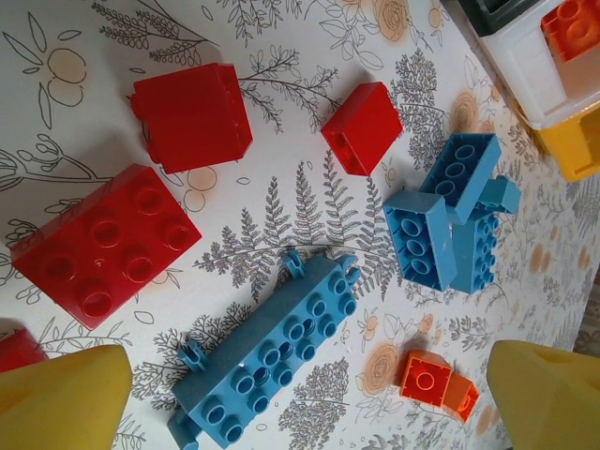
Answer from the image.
(1) If the picture stays fixed, which way must the frame move to put the long blue brick at (461, 171) in the centre, right or left?
Solution: Right.
(2) If someone looks at this photo as it is, which side, right or left, should they search for the long blue brick at (461, 171)?
Solution: Right.
